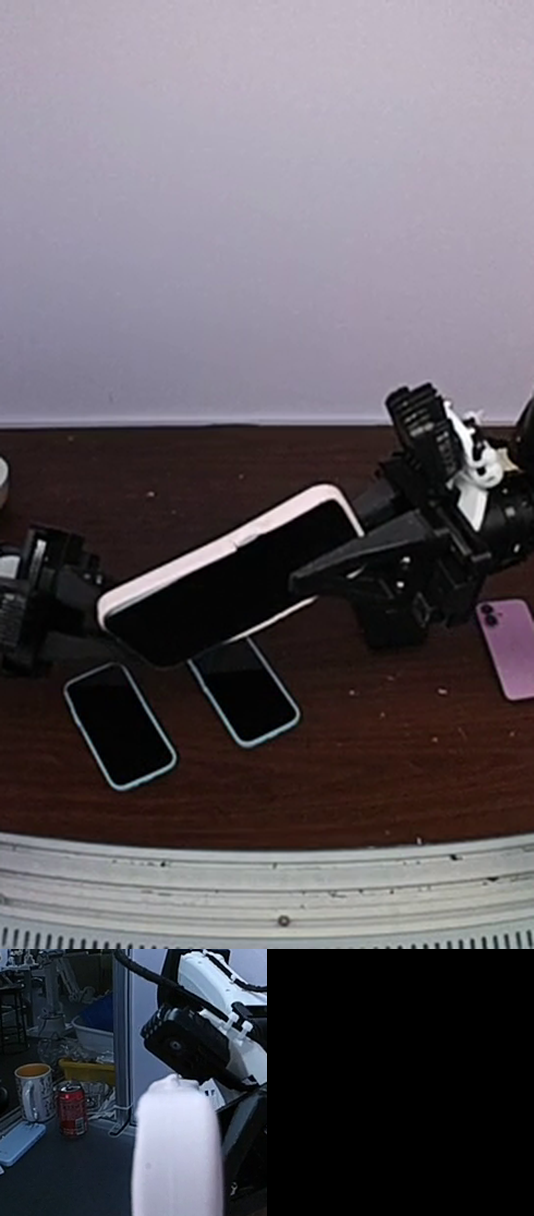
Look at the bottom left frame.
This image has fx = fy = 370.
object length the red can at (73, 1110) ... 12.0 cm
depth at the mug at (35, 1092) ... 79.1 cm
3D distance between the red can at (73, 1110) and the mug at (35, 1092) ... 11.5 cm
